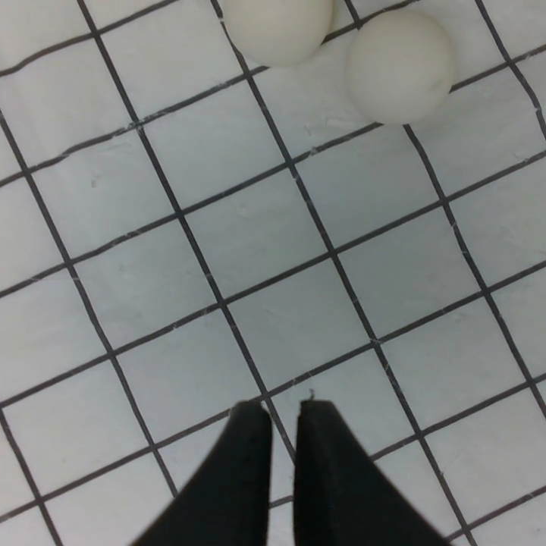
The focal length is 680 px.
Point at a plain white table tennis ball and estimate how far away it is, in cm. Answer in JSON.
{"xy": [400, 73], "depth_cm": 23.9}
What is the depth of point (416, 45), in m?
0.237
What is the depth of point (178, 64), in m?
0.268
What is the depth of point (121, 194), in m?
0.265
